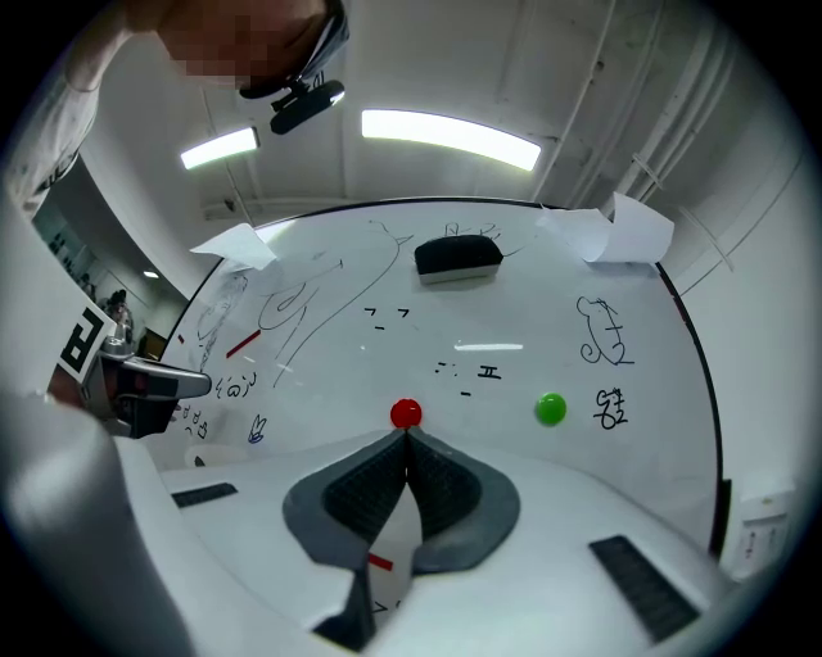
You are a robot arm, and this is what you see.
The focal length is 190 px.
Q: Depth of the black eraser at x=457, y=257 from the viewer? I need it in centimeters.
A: Around 24.1 centimeters
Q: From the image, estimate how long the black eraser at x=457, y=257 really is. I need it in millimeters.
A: Around 114 millimeters
